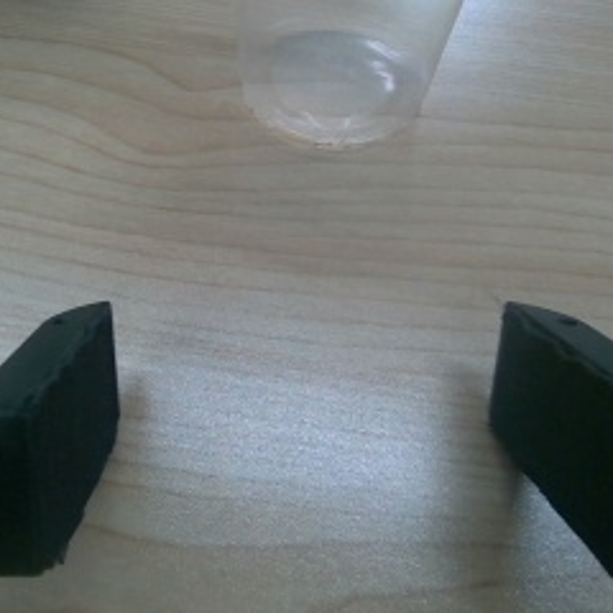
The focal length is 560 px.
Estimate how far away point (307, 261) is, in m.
0.123
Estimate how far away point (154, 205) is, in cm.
13.1
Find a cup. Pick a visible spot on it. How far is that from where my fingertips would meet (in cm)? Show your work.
Where the fingertips would meet: at (300, 338), depth ≈ 11.2 cm
Cup: at (338, 57), depth ≈ 14.8 cm
Ahead = object depth - fingertip depth = 14.8 - 11.2 = 3.6 cm
Right of the fingertips ≈ 1.3 cm
Down from the fingertips ≈ -7.3 cm
Straight-line distance = √(ahead² + right² + down²) = √(3.6² + 1.3² + (-7.3)²) = 8.2 cm
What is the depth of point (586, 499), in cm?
7.0
